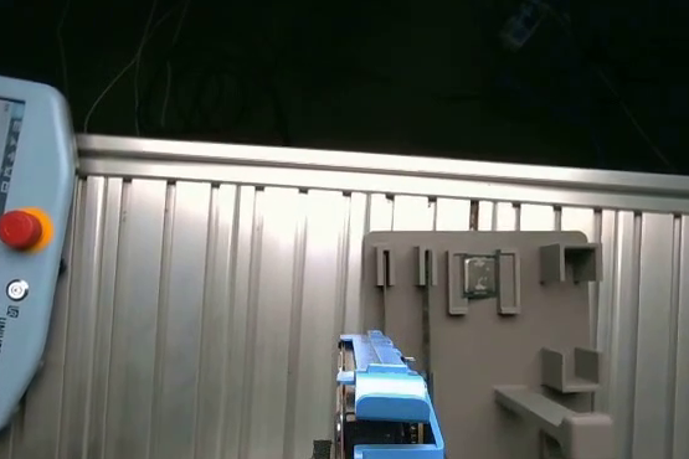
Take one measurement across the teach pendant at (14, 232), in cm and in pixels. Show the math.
Real size ≈ 27.6 cm
Opposite edges: (14, 80), (14, 411)
Size in the image = 411 - 80 = 331 px
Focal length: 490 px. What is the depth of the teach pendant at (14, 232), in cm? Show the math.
Distance from the camera = focal length · real size / size in the image = 490 · 27.6 / 331 = 40.9 cm
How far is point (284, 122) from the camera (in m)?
1.29
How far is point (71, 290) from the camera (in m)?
0.44
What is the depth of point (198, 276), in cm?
44.3
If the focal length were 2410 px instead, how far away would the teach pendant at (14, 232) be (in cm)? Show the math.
Distance from the camera = focal length · real size / size in the image = 2410 · 27.6 / 331 = 201.0 cm
